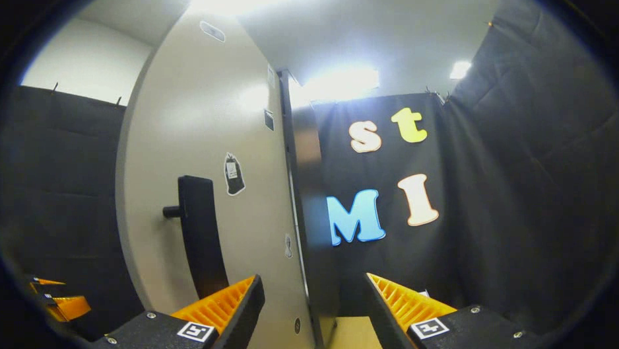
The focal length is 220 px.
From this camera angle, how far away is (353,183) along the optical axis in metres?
1.067

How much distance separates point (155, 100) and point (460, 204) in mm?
1136

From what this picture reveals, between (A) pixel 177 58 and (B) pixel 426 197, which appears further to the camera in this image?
(B) pixel 426 197

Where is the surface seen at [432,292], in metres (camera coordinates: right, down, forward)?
(0.575, 0.613, 0.711)

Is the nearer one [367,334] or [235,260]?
[235,260]

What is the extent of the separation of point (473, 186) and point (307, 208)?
866 mm

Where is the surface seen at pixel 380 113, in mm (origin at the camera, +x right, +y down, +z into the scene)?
(458, -452, 1263)

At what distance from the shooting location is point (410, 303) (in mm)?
83

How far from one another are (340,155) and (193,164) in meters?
1.055

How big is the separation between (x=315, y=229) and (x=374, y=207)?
22.94 inches

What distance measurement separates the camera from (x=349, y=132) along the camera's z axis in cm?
124.9

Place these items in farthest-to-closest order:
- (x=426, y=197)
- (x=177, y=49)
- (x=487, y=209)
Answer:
(x=426, y=197) > (x=487, y=209) > (x=177, y=49)

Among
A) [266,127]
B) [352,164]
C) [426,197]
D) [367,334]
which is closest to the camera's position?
[266,127]

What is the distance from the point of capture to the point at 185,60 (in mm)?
165

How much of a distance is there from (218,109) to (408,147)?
42.96 inches

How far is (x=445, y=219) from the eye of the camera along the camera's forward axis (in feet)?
2.781

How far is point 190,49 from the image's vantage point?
172mm

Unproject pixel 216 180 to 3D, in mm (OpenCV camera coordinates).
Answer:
(-96, 6, 201)

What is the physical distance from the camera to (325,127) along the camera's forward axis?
1323mm

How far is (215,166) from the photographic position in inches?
8.06

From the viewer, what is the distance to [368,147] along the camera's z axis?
1158mm

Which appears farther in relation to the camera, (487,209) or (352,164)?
(352,164)

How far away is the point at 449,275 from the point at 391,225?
0.430 m
